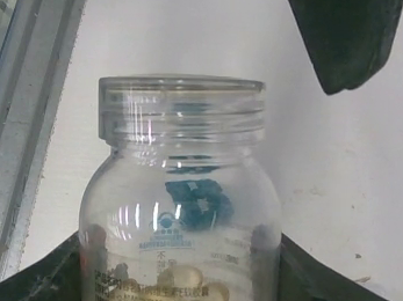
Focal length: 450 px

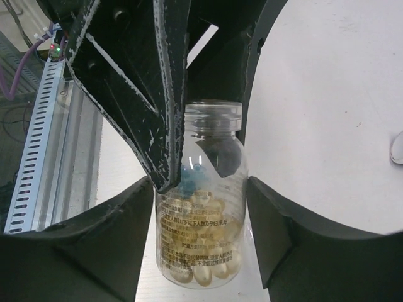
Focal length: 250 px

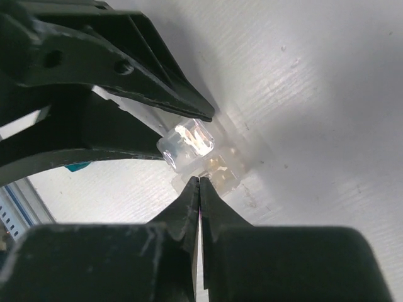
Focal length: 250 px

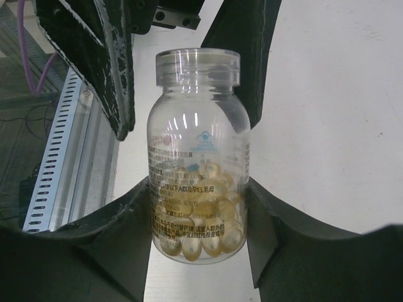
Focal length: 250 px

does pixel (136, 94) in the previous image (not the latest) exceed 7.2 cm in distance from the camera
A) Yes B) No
A
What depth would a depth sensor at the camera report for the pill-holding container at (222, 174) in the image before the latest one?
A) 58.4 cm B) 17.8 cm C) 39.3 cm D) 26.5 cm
B
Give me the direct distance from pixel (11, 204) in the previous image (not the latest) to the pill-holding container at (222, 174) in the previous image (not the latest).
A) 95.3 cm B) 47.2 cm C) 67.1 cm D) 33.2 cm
D
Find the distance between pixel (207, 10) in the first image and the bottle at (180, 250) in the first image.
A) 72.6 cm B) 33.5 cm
B
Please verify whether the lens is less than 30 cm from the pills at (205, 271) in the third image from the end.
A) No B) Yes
B
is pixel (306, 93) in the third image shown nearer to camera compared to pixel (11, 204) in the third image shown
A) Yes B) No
A
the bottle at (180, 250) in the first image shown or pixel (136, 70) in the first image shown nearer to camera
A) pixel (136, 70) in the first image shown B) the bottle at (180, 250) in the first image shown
B
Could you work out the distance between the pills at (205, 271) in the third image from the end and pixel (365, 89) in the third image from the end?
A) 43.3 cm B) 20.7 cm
A
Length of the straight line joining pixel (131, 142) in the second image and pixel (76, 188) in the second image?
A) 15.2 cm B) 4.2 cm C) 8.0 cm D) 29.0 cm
D
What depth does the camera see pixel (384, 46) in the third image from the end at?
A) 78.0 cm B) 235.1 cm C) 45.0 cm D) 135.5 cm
C
